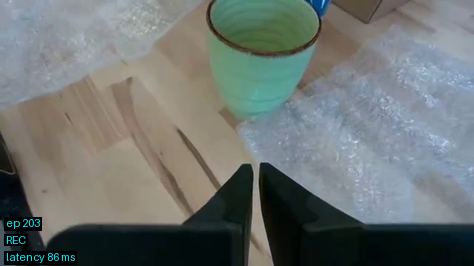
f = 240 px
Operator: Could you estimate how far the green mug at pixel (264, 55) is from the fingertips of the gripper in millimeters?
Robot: 81
